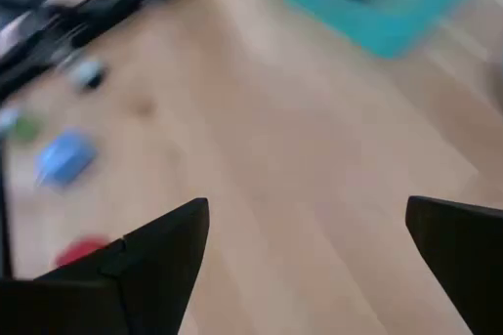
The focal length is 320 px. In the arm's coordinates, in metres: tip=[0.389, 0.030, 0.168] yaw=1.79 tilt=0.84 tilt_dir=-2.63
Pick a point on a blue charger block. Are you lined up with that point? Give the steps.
Blue charger block: at (69, 153)
Going straight down, the gripper lands at: (360, 266)
Offset right in the image ≈ -0.324 m
Offset up in the image ≈ 0.133 m
Image right, in the arm's axes = (cos(yaw), sin(yaw)) = (cos(1.79), sin(1.79)) = (-0.217, 0.976)
Image up, in the arm's axes = (-sin(yaw), cos(yaw)) = (-0.976, -0.217)
Move = offset right × image right + offset up × image up = -0.324 × (-0.217, 0.976) + 0.133 × (-0.976, -0.217) = (-0.060, -0.345) m
Goal = tip + move = (0.389, 0.030) + (-0.060, -0.345) = (0.329, -0.315) m
Length of the move = √((-0.060)² + (-0.345)²) = 0.350 m
Lined up (within 0.02 m)? 0.350 ≥ 0.02, so no
